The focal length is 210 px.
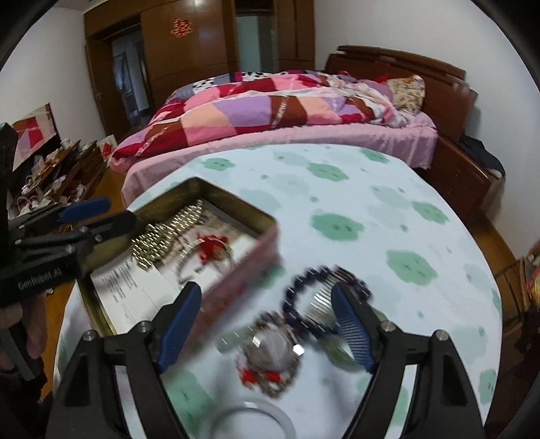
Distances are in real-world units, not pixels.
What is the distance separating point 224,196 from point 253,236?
5.8 centimetres

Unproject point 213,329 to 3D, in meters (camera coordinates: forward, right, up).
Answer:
(0.167, -0.045, -0.089)

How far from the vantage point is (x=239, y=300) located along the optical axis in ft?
0.616

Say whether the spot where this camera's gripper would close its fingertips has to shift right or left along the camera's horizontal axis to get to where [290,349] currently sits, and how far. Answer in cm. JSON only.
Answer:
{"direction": "right", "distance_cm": 1.9}

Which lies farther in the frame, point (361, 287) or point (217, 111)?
point (217, 111)

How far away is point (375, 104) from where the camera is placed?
933 mm

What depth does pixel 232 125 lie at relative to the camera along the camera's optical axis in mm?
779

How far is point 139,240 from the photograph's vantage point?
0.216m

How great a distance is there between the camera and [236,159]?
0.355 m

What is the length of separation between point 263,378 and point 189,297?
9.4 cm

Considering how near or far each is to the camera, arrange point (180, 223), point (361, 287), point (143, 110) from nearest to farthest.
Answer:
point (361, 287)
point (180, 223)
point (143, 110)

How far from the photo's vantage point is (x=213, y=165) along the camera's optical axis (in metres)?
0.343

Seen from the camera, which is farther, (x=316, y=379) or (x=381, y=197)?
(x=381, y=197)

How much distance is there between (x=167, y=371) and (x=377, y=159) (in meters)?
0.444

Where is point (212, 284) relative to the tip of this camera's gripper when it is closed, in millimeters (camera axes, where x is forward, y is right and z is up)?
(18, -39, -4)

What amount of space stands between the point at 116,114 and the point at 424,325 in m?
4.128

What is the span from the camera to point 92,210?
0.150 metres

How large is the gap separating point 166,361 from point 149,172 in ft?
2.781

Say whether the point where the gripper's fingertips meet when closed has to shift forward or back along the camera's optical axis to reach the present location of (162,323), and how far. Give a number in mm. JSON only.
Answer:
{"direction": "back", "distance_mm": 54}

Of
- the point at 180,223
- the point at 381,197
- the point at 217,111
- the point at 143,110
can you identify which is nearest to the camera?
the point at 180,223

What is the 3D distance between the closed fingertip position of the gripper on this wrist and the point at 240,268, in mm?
43

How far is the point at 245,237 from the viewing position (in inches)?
9.34

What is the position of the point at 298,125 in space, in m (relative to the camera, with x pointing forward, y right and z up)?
(0.855, 0.160, 0.484)

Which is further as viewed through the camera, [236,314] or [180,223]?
[180,223]

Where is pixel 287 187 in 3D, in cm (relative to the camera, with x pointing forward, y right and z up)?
(29.8, 3.4, 6.3)

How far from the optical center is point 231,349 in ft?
0.507

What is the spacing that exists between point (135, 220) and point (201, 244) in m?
0.095
